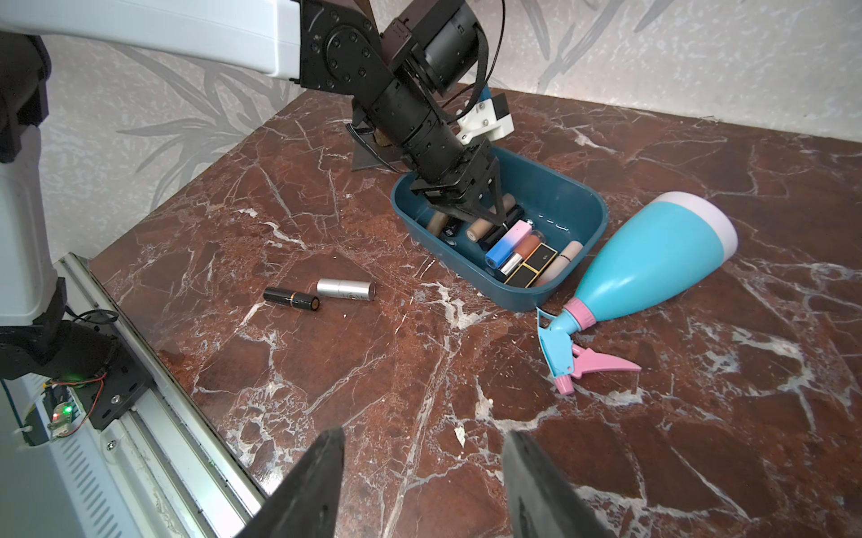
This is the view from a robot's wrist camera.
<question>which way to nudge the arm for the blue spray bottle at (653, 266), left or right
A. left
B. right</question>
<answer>B. right</answer>
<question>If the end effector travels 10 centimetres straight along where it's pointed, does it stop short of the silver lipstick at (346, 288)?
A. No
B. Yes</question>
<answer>B. Yes</answer>
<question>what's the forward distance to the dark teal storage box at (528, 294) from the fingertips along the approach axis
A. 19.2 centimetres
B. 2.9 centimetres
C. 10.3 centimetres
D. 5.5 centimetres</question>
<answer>A. 19.2 centimetres</answer>
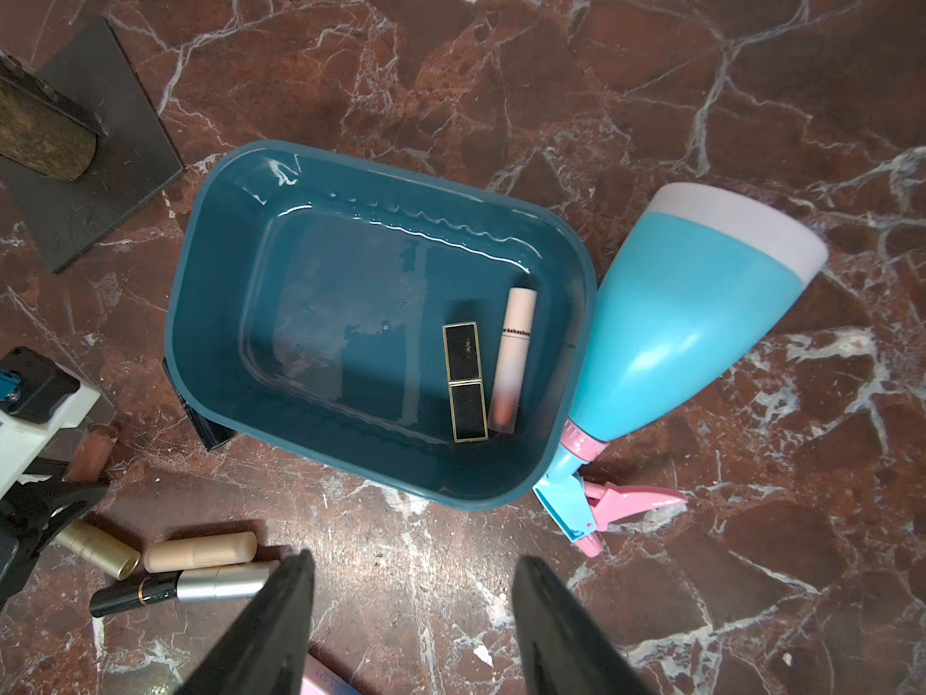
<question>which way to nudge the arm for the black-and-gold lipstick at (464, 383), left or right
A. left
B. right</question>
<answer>B. right</answer>
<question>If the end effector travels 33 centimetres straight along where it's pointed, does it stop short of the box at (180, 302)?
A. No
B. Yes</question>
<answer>A. No</answer>
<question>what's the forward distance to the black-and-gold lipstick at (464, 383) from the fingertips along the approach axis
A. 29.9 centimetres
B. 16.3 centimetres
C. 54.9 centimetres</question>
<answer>B. 16.3 centimetres</answer>
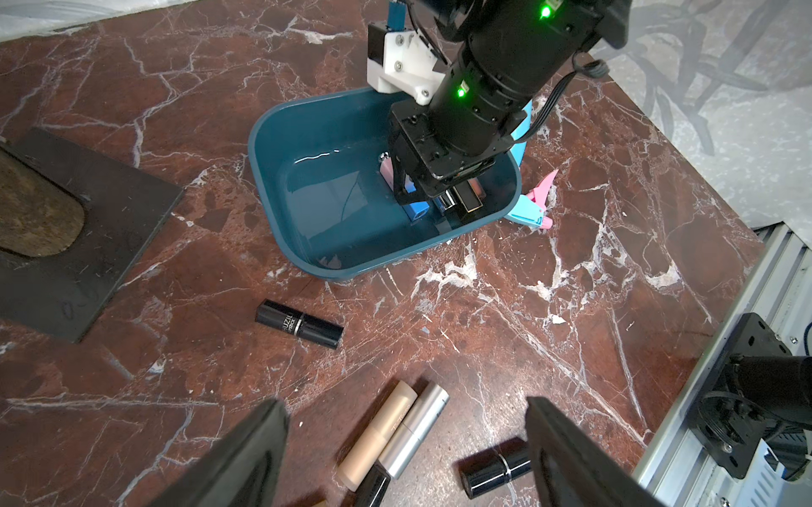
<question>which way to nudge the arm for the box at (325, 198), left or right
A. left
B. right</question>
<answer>A. left</answer>
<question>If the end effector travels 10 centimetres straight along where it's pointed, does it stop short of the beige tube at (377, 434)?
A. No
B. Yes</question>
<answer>A. No</answer>
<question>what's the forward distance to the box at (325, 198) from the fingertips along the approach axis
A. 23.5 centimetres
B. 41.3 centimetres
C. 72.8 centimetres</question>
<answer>A. 23.5 centimetres</answer>
